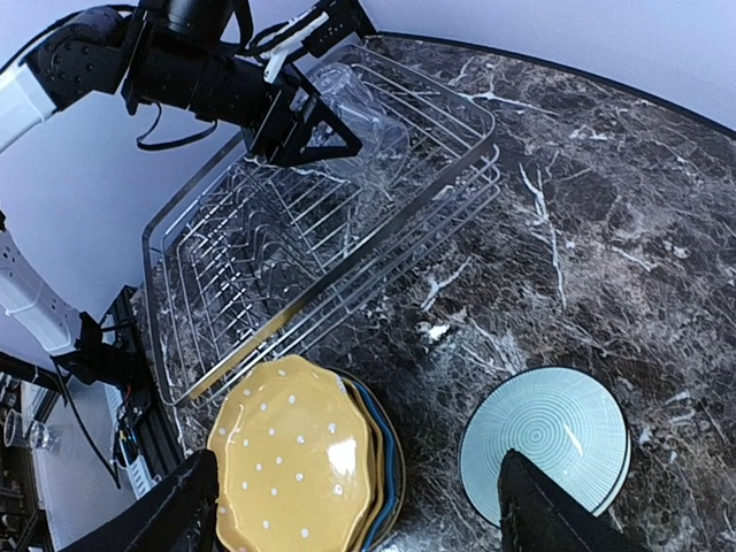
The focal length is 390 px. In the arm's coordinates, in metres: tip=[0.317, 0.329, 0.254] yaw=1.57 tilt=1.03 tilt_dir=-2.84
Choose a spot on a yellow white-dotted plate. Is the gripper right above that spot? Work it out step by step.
Yellow white-dotted plate: pixel (290, 436)
Where the gripper would land: (474, 472)
Error right in the image ≈ -0.158 m
Error up in the image ≈ 0.036 m
Image right, in the arm's axes = (cos(yaw), sin(yaw)) = (cos(1.57), sin(1.57)) = (0.001, 1.000)
Image up, in the arm's axes = (-sin(yaw), cos(yaw)) = (-1.000, 0.001)
Move = error right × image right + error up × image up = -0.158 × (0.001, 1.000) + 0.036 × (-1.000, 0.001) = (-0.036, -0.158) m
New position = tip + move = (0.317, 0.329) + (-0.036, -0.158) = (0.281, 0.171) m
Length of the move = √((-0.036)² + (-0.158)²) = 0.162 m
Lined up (within 0.02 m)? 0.162 ≥ 0.02, so no
